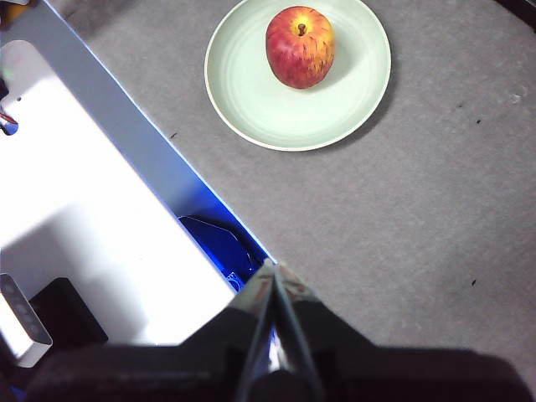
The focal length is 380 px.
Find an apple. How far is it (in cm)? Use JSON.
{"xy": [300, 37], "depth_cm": 35.9}
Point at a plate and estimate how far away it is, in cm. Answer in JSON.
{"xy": [276, 116], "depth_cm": 42.2}
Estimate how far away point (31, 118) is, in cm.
44.9
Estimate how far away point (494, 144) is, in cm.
39.3
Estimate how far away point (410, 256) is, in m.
0.378
